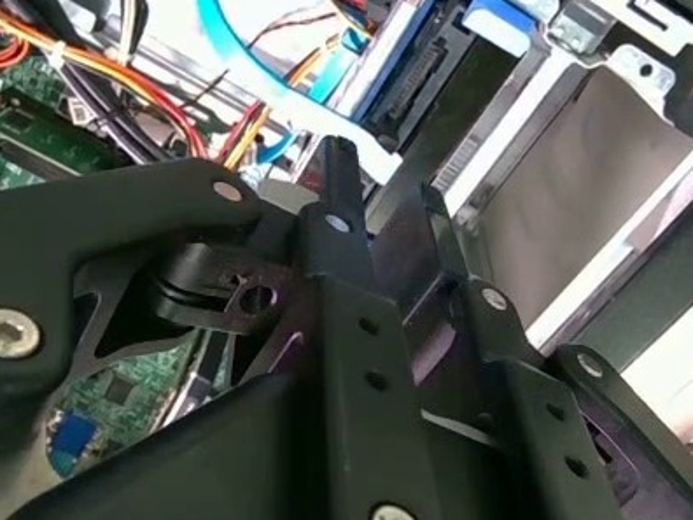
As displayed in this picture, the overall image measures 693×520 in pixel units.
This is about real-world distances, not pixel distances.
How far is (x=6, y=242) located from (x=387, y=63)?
0.128m

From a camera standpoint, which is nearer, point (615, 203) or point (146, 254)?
point (146, 254)

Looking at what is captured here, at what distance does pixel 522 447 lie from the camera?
0.290ft

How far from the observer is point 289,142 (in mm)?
278

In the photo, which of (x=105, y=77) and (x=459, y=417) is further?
(x=105, y=77)

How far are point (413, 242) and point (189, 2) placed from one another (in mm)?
228

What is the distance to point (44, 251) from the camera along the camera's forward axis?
0.080m

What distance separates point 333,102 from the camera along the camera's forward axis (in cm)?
20.5

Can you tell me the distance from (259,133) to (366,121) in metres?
0.105

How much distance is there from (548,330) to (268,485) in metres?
0.142

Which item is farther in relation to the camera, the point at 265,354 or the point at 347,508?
the point at 265,354

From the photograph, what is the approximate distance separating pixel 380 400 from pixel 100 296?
0.132 ft

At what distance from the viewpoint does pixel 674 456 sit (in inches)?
4.24

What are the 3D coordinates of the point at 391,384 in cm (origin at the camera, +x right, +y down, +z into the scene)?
(0.5, 1.5, 8.4)

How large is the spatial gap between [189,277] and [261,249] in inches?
0.58

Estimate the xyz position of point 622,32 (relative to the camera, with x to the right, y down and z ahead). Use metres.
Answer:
(0.066, -0.055, 0.166)

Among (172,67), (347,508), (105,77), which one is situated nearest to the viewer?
(347,508)

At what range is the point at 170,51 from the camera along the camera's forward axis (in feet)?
1.095

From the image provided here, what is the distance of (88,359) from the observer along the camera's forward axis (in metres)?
0.095

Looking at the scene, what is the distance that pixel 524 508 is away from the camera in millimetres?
83

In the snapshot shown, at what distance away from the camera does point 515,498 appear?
0.086 metres

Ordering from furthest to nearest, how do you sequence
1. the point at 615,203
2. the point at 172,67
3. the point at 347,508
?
1. the point at 172,67
2. the point at 615,203
3. the point at 347,508

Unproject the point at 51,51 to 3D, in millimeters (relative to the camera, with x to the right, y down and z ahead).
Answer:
(-102, -72, 233)
